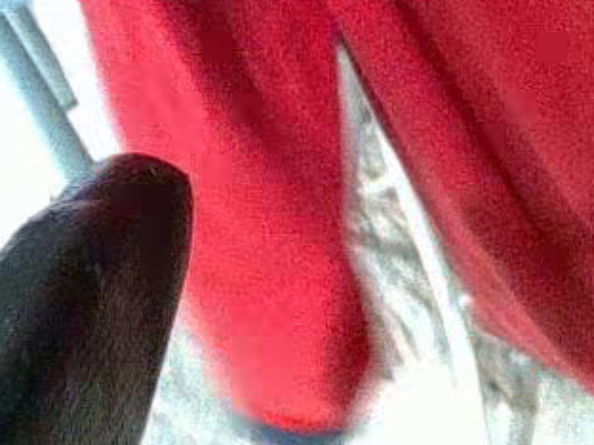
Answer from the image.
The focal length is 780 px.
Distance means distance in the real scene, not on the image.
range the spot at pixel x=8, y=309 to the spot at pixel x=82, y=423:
0.5 inches
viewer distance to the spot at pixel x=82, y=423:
2.8 inches
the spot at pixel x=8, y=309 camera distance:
2.6 inches
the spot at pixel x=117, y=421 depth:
3.2 inches
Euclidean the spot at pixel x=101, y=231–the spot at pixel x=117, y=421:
0.8 inches
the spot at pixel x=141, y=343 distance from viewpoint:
3.4 inches
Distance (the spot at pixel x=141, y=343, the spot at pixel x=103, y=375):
0.4 inches
